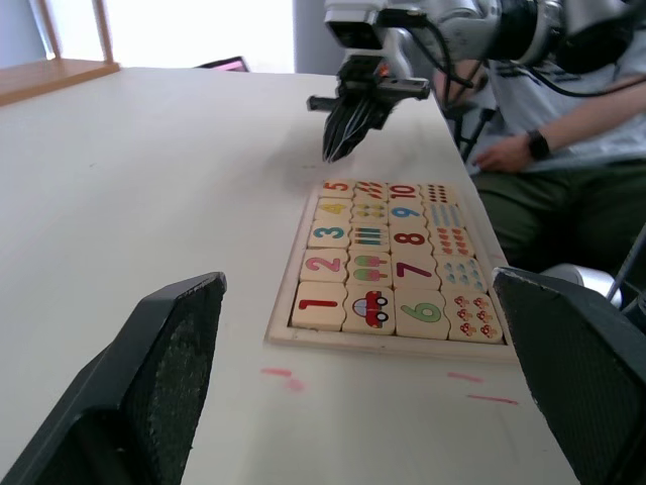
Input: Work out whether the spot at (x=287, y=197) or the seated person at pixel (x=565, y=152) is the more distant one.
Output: seated person at pixel (x=565, y=152)
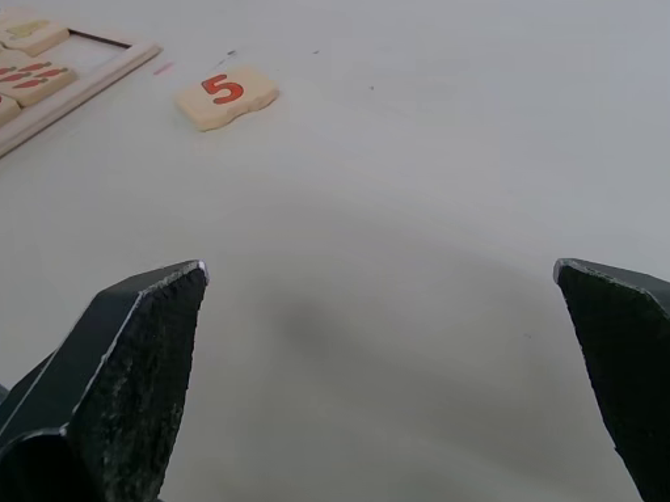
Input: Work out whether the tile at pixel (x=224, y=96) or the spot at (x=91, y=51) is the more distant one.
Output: spot at (x=91, y=51)
